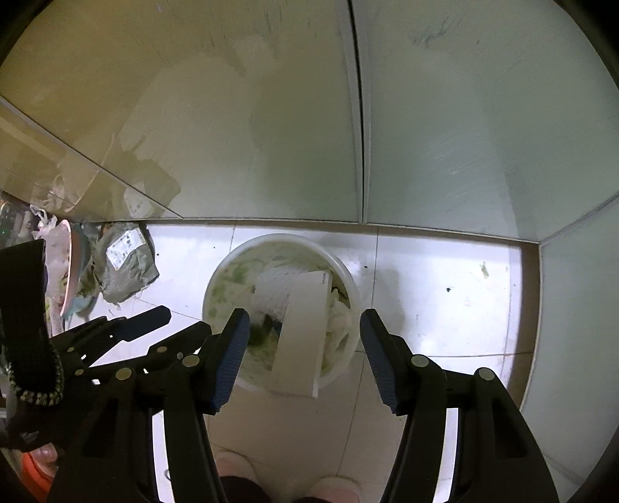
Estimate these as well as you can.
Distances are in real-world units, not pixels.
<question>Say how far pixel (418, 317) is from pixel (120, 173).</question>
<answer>~519 millimeters</answer>
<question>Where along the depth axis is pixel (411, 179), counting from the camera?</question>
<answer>~198 millimeters</answer>
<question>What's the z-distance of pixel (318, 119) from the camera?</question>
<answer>~145 millimeters</answer>
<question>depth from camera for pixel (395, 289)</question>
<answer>~395 millimeters</answer>
